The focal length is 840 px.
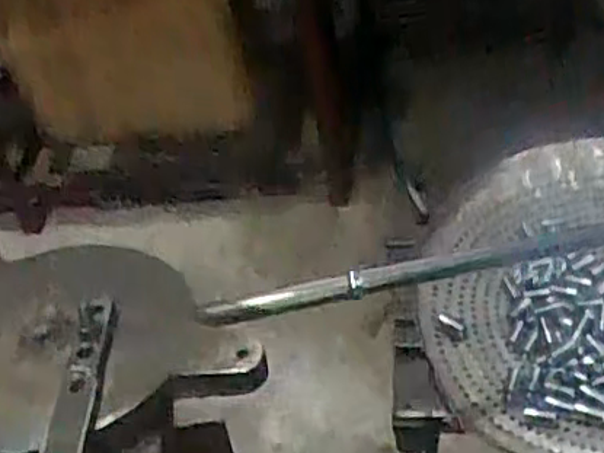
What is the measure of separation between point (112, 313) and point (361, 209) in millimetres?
1683

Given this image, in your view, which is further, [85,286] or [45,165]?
[45,165]

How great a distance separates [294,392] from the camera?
5.642 ft

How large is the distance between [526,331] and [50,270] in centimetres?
40.9

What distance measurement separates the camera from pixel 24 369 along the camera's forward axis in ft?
1.823

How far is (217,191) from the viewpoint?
2051 millimetres

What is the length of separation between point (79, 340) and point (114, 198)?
1.588 metres

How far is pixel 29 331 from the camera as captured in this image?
58.6 cm

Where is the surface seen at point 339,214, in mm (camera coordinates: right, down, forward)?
(99, -29, 2188)

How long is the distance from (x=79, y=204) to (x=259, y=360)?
1673 mm

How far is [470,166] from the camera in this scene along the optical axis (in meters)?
2.011

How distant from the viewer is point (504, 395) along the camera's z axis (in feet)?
2.342

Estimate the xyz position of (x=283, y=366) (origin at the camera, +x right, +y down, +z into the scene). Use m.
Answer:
(-0.038, 0.285, 1.717)

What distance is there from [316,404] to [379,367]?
0.506 feet

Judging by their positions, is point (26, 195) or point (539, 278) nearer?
point (539, 278)

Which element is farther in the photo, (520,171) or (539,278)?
(520,171)

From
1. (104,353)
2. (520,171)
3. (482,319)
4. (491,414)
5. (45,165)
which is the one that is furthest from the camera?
(45,165)

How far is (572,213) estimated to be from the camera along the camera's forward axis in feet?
2.880

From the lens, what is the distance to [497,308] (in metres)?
0.781

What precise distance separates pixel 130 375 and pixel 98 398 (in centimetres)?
2.3

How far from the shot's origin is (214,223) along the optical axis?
212.1 centimetres

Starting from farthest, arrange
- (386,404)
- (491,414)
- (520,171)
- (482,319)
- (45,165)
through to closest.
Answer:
(45,165) → (386,404) → (520,171) → (482,319) → (491,414)

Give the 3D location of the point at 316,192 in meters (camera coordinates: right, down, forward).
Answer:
(0.038, -0.081, 2.109)
